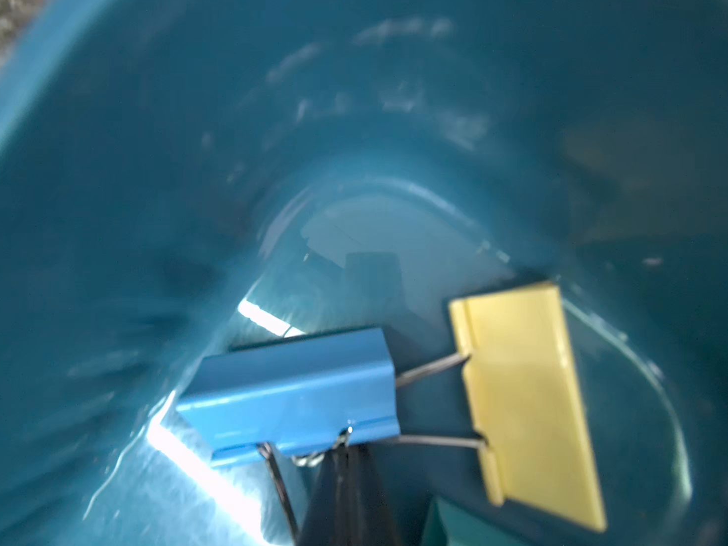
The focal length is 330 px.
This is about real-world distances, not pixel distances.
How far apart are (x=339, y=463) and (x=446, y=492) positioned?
0.107 ft

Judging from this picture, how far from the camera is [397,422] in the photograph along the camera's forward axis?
0.087 meters

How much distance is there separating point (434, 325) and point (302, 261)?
4.0 cm

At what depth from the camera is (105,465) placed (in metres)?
0.089

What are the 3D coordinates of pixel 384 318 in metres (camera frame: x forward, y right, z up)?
(0.093, 0.005, -0.012)

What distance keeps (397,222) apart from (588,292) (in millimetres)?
52

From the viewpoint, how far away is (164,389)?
0.090 meters

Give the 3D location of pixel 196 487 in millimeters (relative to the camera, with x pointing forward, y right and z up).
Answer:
(93, -49, -58)

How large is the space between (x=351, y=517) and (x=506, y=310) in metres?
0.056

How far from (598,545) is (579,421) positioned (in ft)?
0.138

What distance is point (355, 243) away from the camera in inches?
3.63

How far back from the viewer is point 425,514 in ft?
0.308

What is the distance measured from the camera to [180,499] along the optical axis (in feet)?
0.306

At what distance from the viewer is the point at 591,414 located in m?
0.094

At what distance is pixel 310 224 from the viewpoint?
9.1 centimetres

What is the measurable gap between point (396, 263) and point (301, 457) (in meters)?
0.057

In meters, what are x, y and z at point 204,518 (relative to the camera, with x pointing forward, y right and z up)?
(0.094, -0.047, -0.067)

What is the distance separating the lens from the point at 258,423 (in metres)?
0.083
